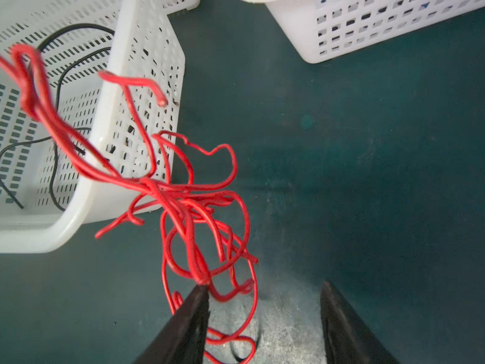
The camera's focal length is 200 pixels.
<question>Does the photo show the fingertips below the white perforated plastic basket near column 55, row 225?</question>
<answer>Yes.</answer>
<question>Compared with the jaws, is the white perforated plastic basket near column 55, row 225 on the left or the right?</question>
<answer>Left!</answer>
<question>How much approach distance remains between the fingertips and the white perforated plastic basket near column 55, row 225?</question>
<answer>3.5 centimeters in the pointing direction.</answer>
